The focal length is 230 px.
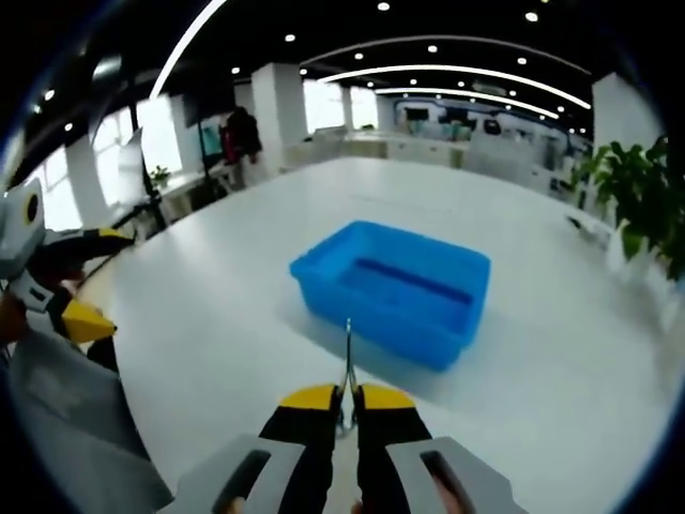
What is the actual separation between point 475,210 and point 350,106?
17.612 feet

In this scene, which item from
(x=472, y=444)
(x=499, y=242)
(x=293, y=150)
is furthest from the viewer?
(x=293, y=150)

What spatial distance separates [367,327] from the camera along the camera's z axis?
18.6 cm

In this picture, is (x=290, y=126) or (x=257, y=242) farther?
(x=290, y=126)

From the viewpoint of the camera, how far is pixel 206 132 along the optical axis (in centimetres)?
119.0

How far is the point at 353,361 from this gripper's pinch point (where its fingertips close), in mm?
60

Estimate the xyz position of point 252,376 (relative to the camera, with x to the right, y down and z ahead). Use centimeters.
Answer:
(-8.2, 9.1, 17.3)

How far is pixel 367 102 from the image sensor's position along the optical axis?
4.424 meters

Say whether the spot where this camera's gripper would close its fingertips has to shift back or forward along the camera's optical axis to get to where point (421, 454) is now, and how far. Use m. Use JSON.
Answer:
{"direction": "back", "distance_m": 0.079}

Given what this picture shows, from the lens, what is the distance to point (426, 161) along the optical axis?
2.151 m

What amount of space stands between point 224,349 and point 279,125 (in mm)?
3742

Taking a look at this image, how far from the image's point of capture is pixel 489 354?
0.553 ft

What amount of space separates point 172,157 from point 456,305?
4.468m

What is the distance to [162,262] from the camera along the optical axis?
0.357m

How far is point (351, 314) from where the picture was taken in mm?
189

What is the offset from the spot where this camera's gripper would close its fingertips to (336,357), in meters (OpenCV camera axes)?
(-0.012, 0.011, 0.062)

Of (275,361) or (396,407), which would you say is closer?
(396,407)

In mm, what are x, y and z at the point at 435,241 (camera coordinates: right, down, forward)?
(95, -33, 226)

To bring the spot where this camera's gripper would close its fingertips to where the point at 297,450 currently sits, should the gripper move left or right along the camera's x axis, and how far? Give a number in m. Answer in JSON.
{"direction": "left", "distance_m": 0.018}

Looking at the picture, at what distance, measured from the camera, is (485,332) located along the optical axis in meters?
0.189

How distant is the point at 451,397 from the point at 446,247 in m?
0.147

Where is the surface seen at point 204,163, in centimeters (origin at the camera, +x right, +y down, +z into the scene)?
(-105.7, -82.4, 132.1)

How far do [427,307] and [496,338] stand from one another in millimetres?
80

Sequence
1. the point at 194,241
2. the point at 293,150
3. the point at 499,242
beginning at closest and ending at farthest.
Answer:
the point at 499,242, the point at 194,241, the point at 293,150

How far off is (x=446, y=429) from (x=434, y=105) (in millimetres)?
5542

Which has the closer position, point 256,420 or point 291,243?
point 256,420

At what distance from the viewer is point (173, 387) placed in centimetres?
15.5
